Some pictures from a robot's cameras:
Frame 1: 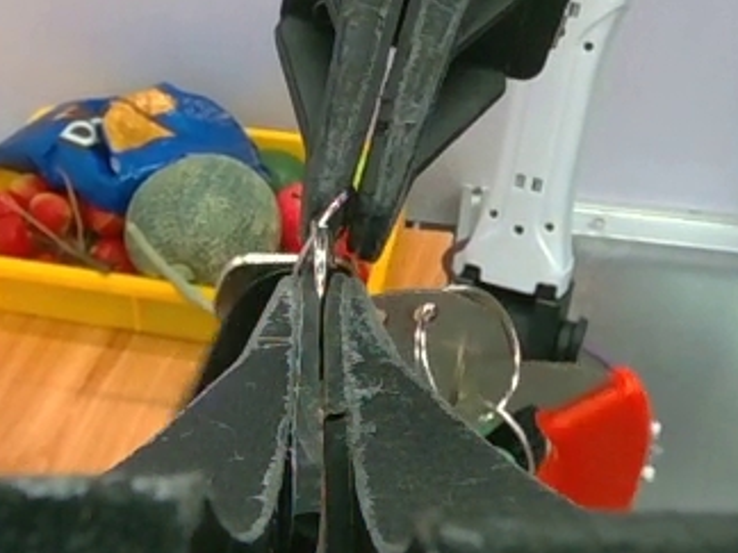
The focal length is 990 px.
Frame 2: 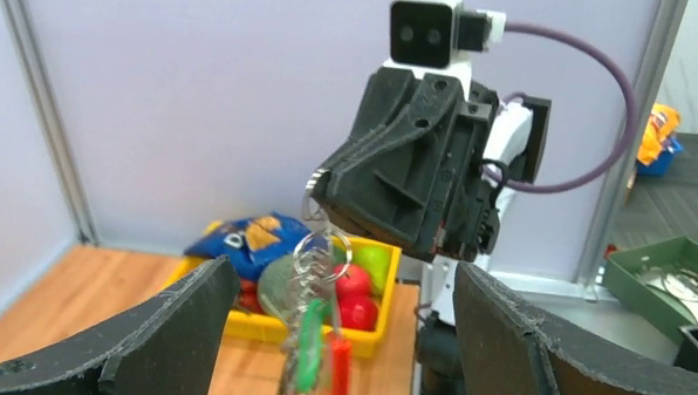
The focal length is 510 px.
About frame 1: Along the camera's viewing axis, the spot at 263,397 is 10.0 cm out.
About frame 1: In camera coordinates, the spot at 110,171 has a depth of 79.5 cm.
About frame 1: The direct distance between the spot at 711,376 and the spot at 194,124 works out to 47.1 cm.
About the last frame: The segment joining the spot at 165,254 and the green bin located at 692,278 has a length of 104.5 cm.
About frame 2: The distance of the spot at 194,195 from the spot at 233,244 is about 20.5 cm.
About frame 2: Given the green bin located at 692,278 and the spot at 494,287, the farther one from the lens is the green bin located at 692,278.
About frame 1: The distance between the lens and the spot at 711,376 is 77.8 cm.
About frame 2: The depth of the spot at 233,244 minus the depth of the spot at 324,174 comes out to 62.8 cm.
